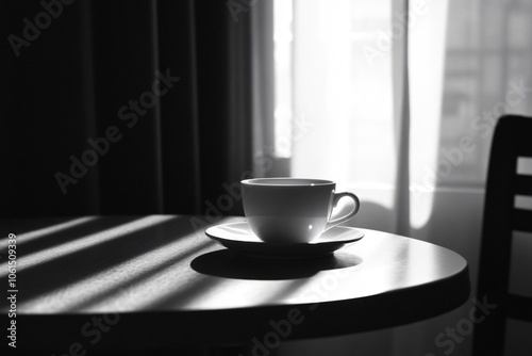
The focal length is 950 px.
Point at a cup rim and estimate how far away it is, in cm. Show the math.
Location: (287, 179)
Edge pixels: (240, 181), (333, 182)
Size in pixels = sqrt((333 - 240)^2 + (182 - 181)^2) = 93 px
True size ≈ 9.2 cm
Distance = focal length * true size / size in pixels = 950 * 9.2 / 93 = 94.0 cm
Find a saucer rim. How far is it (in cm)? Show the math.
Location: (260, 241)
Edge pixels: (204, 232), (362, 237)
Size in pixels = sqrt((362 - 204)^2 + (237 - 232)^2) = 158 px
True size ≈ 15.2 cm
Distance = focal length * true size / size in pixels = 950 * 15.2 / 158 = 91.4 cm
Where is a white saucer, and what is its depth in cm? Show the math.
Location: (265, 249)
Edge pixels: (205, 233), (360, 239)
Size in pixels = sqrt((360 - 205)^2 + (239 - 233)^2) = 155 px
True size ≈ 14.4 cm
Distance = focal length * true size / size in pixels = 950 * 14.4 / 155 = 88.3 cm
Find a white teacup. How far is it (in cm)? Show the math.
Location: (292, 208)
Edge pixels: (244, 207), (358, 209)
Size in pixels = sqrt((358 - 244)^2 + (209 - 207)^2) = 114 px
True size ≈ 10.6 cm
Distance = focal length * true size / size in pixels = 950 * 10.6 / 114 = 88.3 cm
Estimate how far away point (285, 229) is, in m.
0.878
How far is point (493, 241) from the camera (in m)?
1.075
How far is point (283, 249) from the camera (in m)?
0.863
